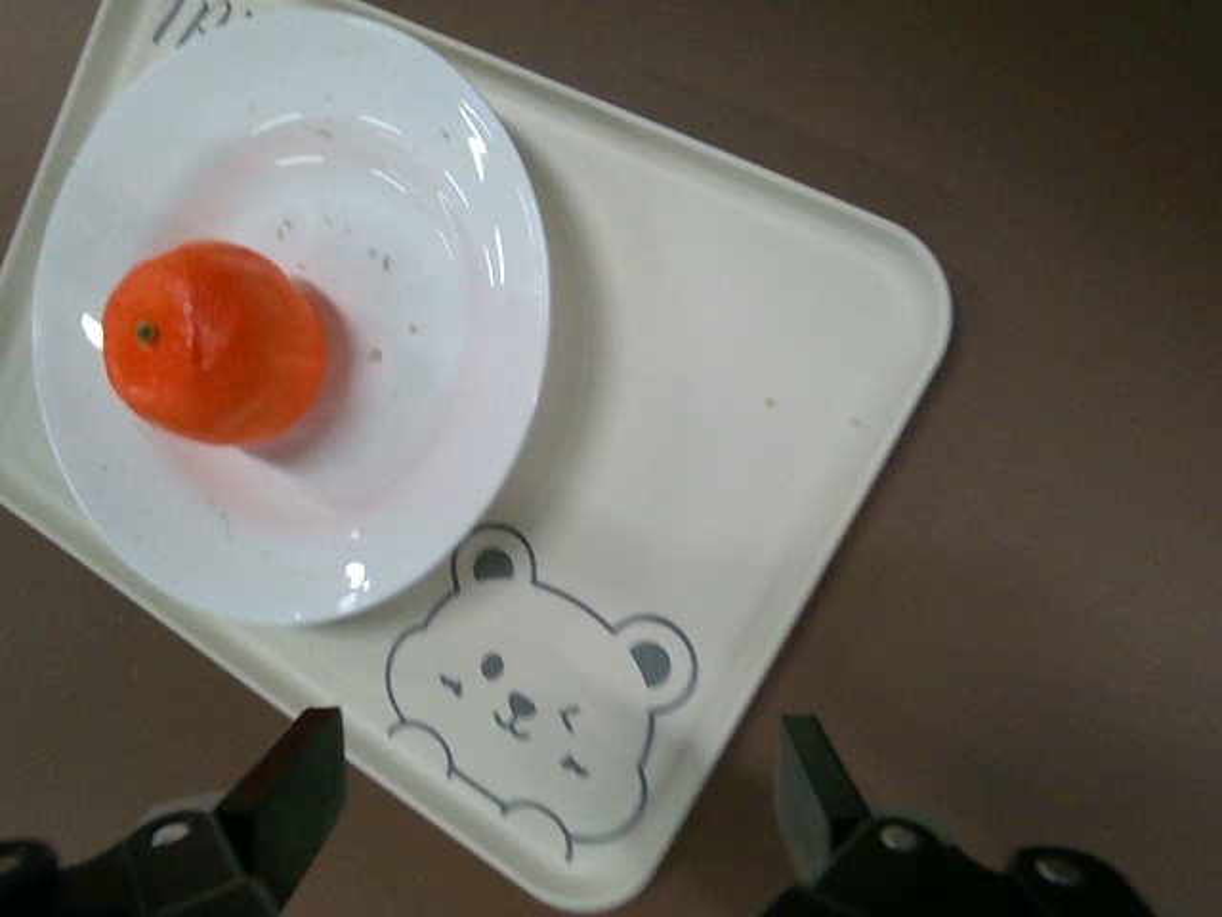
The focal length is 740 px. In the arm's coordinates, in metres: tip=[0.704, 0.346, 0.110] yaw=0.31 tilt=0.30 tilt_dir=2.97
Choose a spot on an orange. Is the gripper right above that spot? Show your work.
Orange: at (214, 344)
Spot straight below the gripper: (660, 633)
Error right in the picture ≈ -0.142 m
Error up in the picture ≈ 0.103 m
Picture right, in the arm's axes = (cos(yaw), sin(yaw)) = (cos(0.31), sin(0.31)) = (0.952, 0.305)
Picture up, in the arm's axes = (-sin(yaw), cos(yaw)) = (-0.305, 0.952)
Move = error right × picture right + error up × picture up = -0.142 × (0.952, 0.305) + 0.103 × (-0.305, 0.952) = (-0.167, 0.055) m
Goal = tip + move = (0.704, 0.346) + (-0.167, 0.055) = (0.537, 0.401) m
Length of the move = √((-0.167)² + 0.055²) = 0.176 m
Lined up (within 0.02 m)? 0.176 ≥ 0.02, so no
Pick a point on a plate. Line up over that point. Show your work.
Plate: at (312, 138)
Spot straight below the gripper: (660, 633)
Error right in the picture ≈ -0.138 m
Error up in the picture ≈ 0.194 m
Picture right, in the arm's axes = (cos(yaw), sin(yaw)) = (cos(0.31), sin(0.31)) = (0.952, 0.305)
Picture up, in the arm's axes = (-sin(yaw), cos(yaw)) = (-0.305, 0.952)
Move = error right × picture right + error up × picture up = -0.138 × (0.952, 0.305) + 0.194 × (-0.305, 0.952) = (-0.191, 0.143) m
Goal = tip + move = (0.704, 0.346) + (-0.191, 0.143) = (0.513, 0.489) m
Length of the move = √((-0.191)² + 0.143²) = 0.239 m
Already lined up (within 0.02 m)? 0.239 ≥ 0.02, so no
